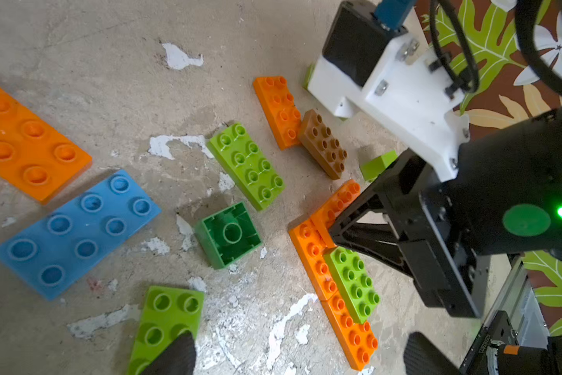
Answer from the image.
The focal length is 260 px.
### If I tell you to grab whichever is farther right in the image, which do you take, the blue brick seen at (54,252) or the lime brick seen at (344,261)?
The lime brick

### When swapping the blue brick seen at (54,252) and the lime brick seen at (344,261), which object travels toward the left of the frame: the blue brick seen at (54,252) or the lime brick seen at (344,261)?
The lime brick

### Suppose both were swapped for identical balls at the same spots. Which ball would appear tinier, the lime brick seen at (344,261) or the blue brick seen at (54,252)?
The lime brick

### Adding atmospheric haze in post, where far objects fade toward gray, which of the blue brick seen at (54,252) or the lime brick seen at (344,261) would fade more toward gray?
The lime brick

